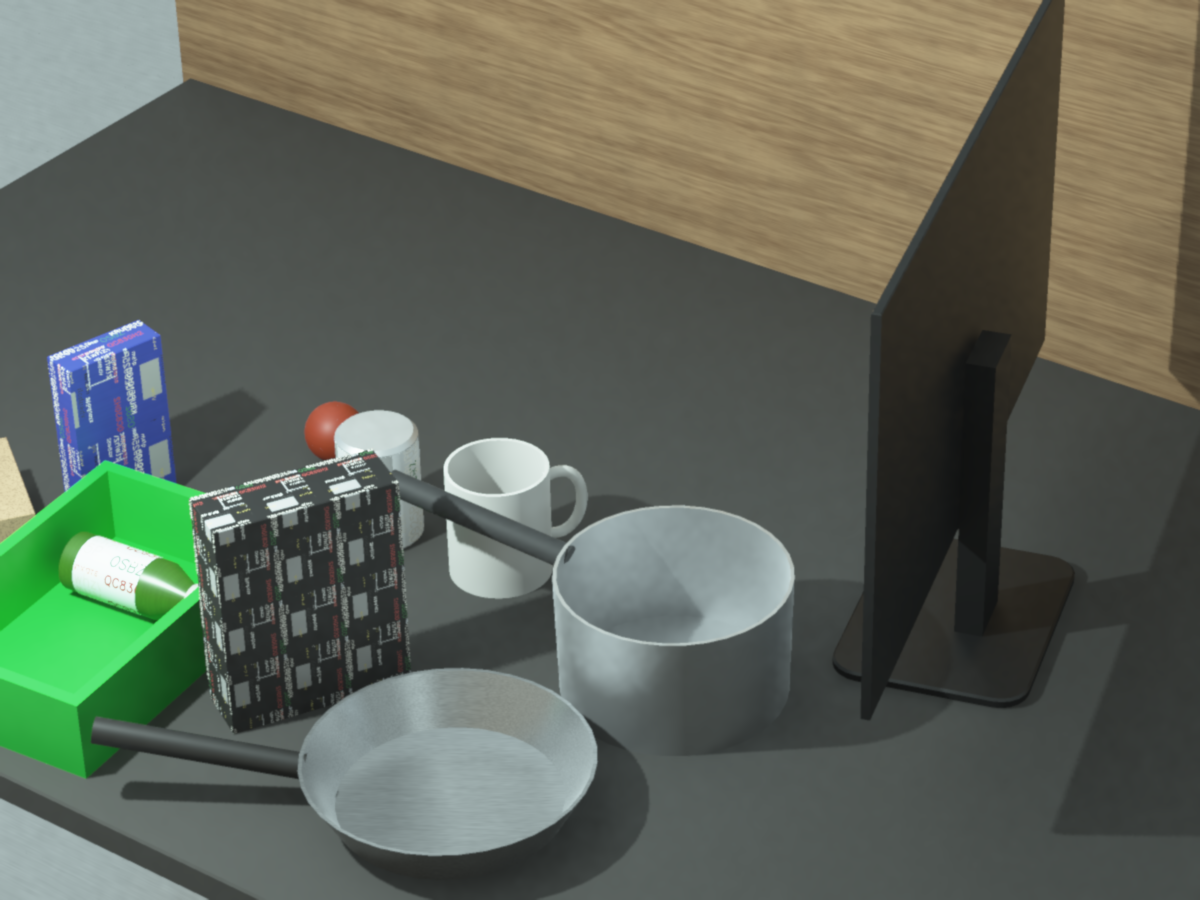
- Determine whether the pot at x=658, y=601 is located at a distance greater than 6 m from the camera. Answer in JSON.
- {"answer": false}
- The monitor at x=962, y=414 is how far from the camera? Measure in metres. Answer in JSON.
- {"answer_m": 2.8}
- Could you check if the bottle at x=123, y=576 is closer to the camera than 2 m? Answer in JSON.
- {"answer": false}
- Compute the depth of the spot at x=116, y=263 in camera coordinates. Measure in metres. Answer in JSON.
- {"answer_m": 3.5}
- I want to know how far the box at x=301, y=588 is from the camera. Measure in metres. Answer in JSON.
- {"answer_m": 2.8}
